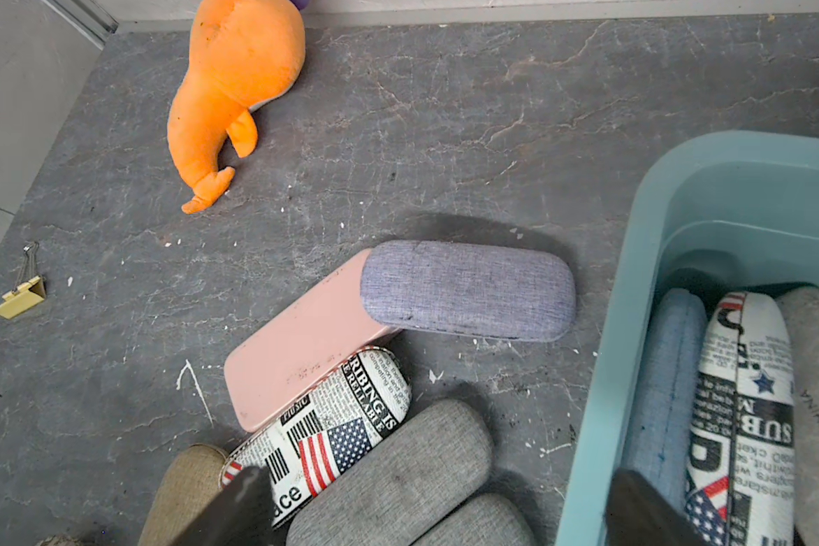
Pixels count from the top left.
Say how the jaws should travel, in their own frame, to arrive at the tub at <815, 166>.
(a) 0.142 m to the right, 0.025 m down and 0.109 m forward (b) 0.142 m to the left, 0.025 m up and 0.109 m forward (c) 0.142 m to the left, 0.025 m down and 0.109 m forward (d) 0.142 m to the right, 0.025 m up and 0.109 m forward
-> d
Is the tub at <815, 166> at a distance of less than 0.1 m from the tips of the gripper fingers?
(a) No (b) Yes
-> a
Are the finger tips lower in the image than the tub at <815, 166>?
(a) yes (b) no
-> a
